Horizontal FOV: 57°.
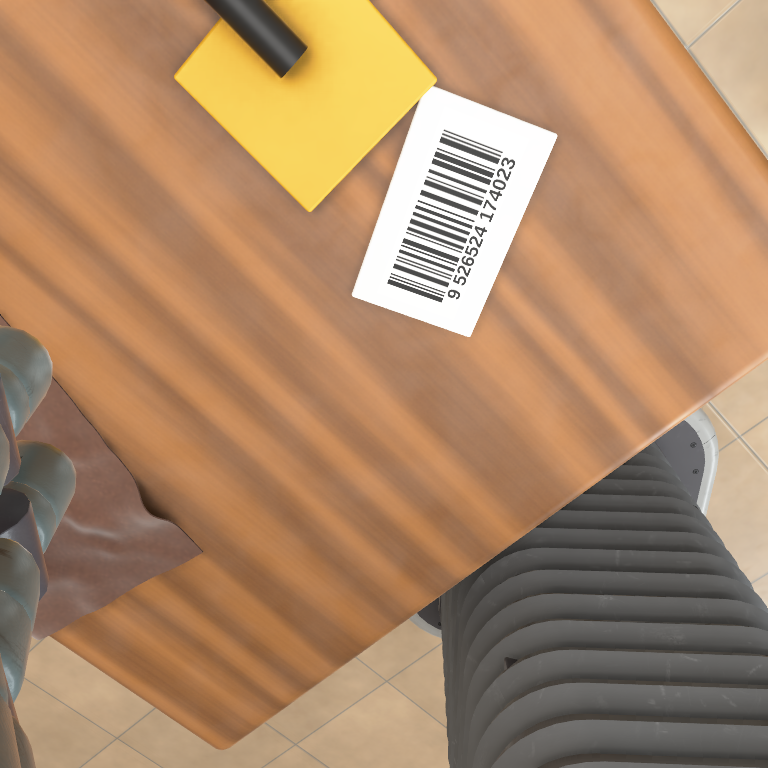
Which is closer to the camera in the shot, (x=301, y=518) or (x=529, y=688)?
(x=301, y=518)

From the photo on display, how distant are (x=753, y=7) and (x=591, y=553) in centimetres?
82.2

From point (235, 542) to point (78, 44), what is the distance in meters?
0.339

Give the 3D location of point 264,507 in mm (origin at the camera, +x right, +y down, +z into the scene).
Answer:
(-87, 90, 507)

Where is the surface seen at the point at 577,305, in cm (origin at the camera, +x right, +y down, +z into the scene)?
(12.1, -4.9, 43.6)

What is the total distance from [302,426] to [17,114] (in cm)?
25.2

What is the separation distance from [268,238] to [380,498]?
0.198m

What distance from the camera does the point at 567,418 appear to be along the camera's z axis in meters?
0.469

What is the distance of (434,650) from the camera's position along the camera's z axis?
1510mm

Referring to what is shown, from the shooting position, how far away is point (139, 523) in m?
0.508

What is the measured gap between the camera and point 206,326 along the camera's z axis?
451 mm

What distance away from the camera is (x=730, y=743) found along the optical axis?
20.18 inches

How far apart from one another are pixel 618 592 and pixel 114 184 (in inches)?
22.10

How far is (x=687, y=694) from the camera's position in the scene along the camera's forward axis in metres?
0.548

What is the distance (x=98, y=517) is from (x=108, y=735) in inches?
56.43

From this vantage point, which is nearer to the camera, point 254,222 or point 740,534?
point 254,222

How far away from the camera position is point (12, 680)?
9.0 cm

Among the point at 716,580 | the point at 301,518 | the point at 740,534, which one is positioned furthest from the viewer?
the point at 740,534

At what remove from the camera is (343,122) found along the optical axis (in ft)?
1.287

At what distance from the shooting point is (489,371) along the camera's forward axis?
0.457m

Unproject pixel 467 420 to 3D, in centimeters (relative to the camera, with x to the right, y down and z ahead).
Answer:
(5.6, 2.5, 47.2)

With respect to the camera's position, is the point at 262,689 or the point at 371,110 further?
the point at 262,689

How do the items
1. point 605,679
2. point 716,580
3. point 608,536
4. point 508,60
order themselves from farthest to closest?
point 608,536 > point 716,580 > point 605,679 > point 508,60
